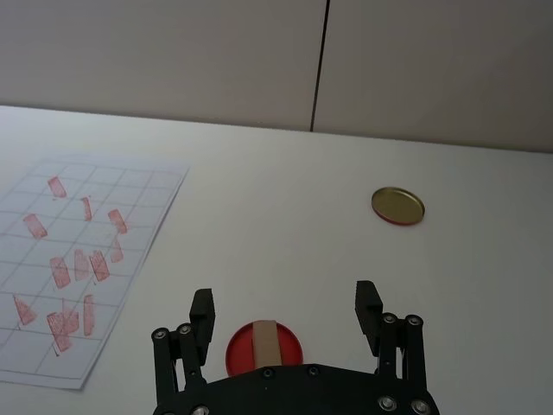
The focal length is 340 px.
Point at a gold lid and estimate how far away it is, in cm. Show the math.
Pixel: (396, 205)
Endpoints: (371, 197), (423, 214)
Span in pixels = √((423 - 371)² + (214 - 197)²) = 55 px
True span ≈ 6.2 cm
Distance from the camera = focal length · true span / span in pixels = 340 · 6.2 / 55 = 38.3 cm
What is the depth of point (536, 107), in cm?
45.2
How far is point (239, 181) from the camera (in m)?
0.428
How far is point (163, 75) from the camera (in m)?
0.477
